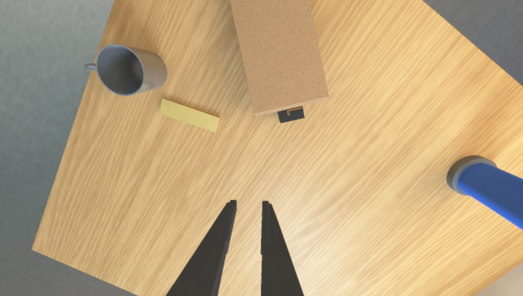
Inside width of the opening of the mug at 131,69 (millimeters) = 73
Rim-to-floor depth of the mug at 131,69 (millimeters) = 79
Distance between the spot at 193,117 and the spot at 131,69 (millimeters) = 143
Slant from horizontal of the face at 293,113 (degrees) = 0
